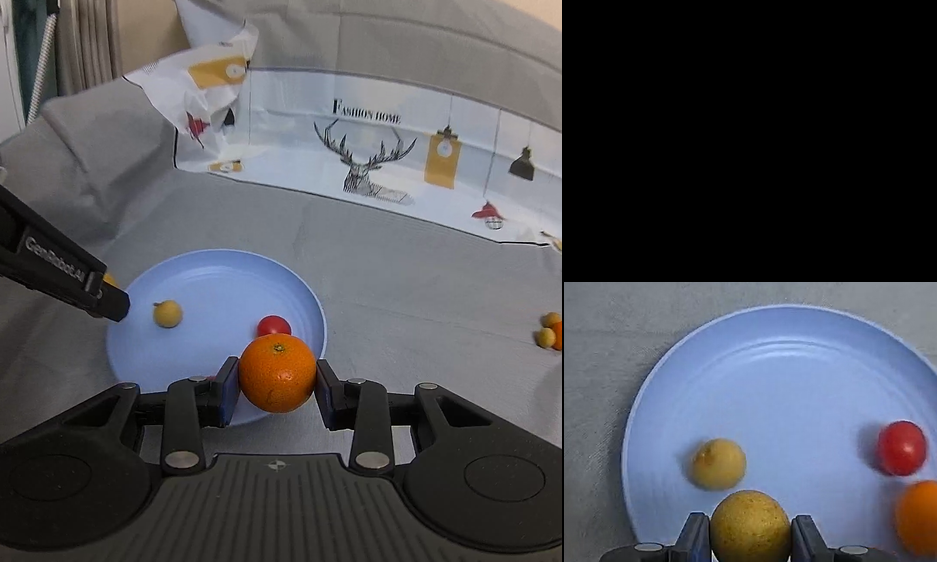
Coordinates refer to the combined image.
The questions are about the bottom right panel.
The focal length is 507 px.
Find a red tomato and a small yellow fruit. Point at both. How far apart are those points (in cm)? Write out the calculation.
Red tomato: at (900, 447), depth ~ 25.9 cm
Small yellow fruit: at (717, 462), depth ~ 24.3 cm
Difference in the image plane ~ 9.5 cm
Depth difference = 25.9 - 24.3 = 1.6 cm
Distance = sqrt(difference in the image plane**2 + depth difference**2) = sqrt(9.5**2 + 1.6**2) = 9.6 cm
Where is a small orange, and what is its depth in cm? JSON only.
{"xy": [926, 516], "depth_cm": 23.9}
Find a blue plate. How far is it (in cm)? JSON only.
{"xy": [800, 370], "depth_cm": 29.2}
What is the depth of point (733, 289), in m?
0.33
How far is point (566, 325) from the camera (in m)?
0.30
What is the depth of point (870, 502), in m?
0.26
